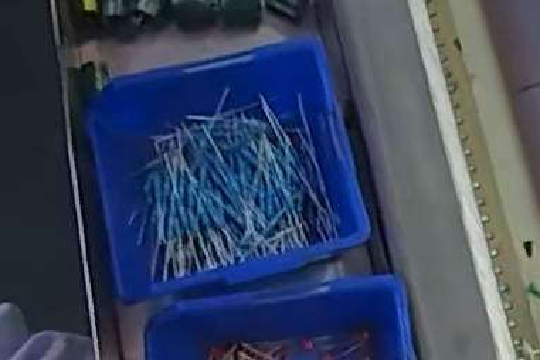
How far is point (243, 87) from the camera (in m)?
0.406
